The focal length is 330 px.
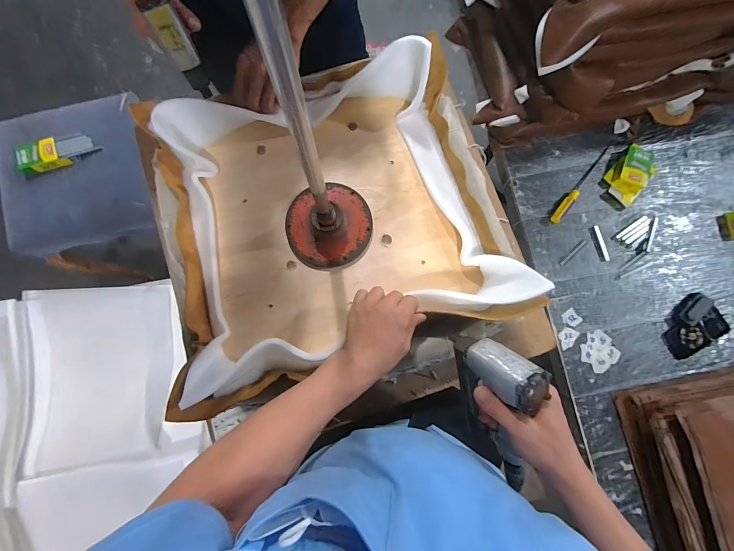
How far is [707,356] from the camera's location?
870 mm

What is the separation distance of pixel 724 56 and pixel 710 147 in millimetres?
321

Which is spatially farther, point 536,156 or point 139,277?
point 139,277

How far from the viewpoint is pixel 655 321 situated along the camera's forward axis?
0.883m

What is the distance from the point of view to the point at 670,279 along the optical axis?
35.58 inches

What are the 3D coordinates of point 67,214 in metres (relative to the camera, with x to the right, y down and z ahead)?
(-0.929, -0.191, 1.012)

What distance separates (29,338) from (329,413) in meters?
1.216

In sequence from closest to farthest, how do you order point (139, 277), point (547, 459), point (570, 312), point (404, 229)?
point (547, 459) → point (404, 229) → point (570, 312) → point (139, 277)

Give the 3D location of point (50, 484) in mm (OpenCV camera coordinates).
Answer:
(-979, 645, 1008)

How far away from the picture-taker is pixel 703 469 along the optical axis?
642mm

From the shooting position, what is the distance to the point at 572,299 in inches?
35.24

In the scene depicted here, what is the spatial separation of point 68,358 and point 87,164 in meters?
0.658

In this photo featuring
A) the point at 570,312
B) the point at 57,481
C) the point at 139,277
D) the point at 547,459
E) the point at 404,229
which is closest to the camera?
the point at 547,459

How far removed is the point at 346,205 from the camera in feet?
1.834

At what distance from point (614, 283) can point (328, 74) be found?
0.907 m

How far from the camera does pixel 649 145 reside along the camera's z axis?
966mm

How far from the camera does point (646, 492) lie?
800mm

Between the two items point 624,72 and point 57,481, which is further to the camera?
point 57,481

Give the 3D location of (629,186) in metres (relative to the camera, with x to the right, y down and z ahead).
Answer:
(0.749, -0.253, 0.930)

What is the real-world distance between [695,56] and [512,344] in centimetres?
82.5

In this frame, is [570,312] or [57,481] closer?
[570,312]

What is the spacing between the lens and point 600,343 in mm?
875

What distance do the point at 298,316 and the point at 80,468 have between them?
112.0cm
